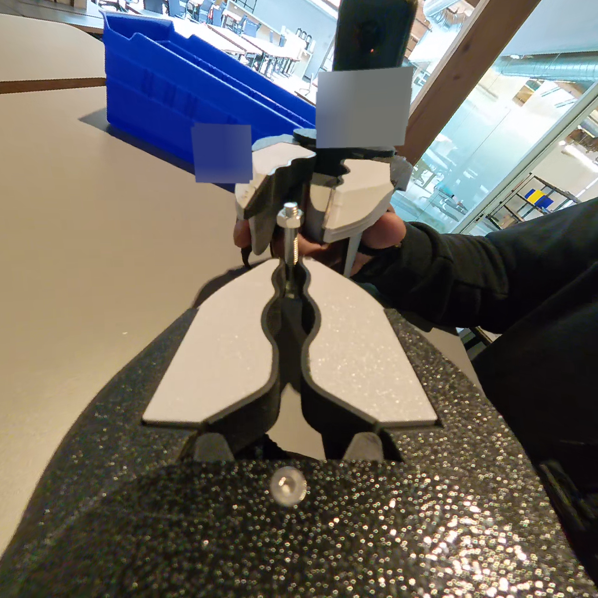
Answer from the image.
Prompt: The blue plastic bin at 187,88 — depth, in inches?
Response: 11.9 in

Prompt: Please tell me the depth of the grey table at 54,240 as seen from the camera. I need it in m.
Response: 0.198 m

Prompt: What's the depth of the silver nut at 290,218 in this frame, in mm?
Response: 116 mm

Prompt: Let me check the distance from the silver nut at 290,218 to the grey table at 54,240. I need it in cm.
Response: 18.5 cm

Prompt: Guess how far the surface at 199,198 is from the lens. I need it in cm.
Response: 32.2 cm

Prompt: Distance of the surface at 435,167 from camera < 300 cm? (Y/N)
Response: N

